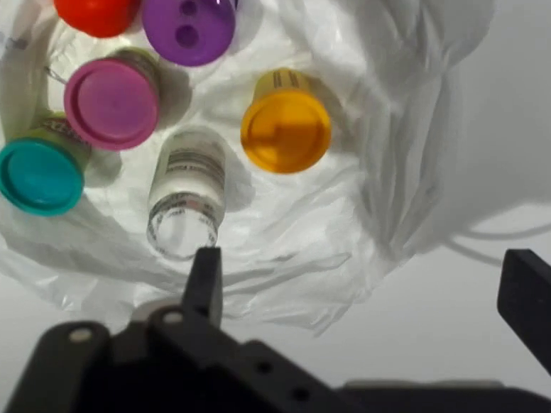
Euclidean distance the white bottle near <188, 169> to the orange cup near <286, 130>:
6 cm.
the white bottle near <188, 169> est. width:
4 cm.
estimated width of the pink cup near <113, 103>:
5 cm.
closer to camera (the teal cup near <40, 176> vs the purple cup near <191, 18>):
The purple cup.
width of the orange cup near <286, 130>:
5 cm.
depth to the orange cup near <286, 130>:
30 cm.
